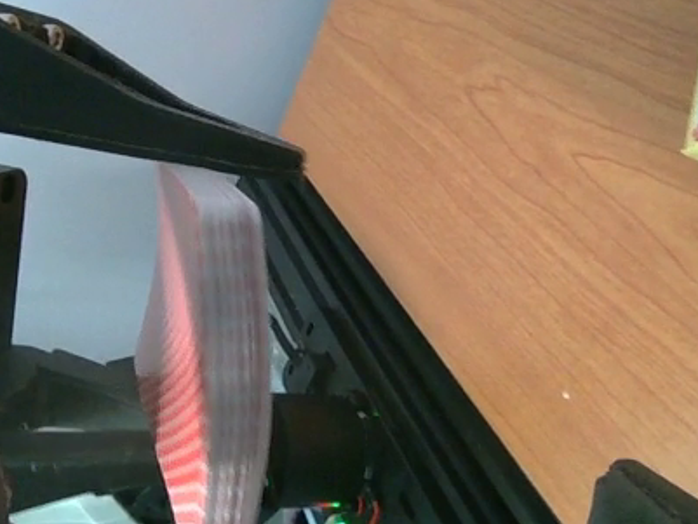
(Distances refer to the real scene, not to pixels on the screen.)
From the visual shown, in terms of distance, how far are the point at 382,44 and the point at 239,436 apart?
1.244ft

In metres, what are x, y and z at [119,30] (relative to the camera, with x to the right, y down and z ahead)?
(-0.176, -0.178, 0.506)

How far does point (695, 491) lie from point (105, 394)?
0.201 metres

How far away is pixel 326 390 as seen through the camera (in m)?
0.438

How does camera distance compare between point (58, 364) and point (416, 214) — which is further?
point (416, 214)

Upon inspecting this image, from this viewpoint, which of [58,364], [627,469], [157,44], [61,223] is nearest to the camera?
[627,469]

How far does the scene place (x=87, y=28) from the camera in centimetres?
49.6

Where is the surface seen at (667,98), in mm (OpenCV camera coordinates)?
(122, -63, 269)

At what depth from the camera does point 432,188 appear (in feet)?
1.251

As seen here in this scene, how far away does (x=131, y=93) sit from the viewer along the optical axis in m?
0.122

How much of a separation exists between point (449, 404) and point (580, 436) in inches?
3.48

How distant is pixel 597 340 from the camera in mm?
282

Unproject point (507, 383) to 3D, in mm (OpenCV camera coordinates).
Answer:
(72, 56, 319)

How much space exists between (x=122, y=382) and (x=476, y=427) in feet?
0.725

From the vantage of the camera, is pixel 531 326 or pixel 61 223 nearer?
pixel 531 326

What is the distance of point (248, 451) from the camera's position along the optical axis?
4.20 inches

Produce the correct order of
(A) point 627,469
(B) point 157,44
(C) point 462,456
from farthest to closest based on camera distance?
(B) point 157,44 > (C) point 462,456 > (A) point 627,469

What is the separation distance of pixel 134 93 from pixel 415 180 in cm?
28.4

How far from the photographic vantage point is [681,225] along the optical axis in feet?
0.847

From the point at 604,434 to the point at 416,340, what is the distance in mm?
133

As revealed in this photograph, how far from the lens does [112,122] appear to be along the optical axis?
121 millimetres

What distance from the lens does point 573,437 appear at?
0.937 ft

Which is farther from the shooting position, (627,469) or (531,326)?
(531,326)
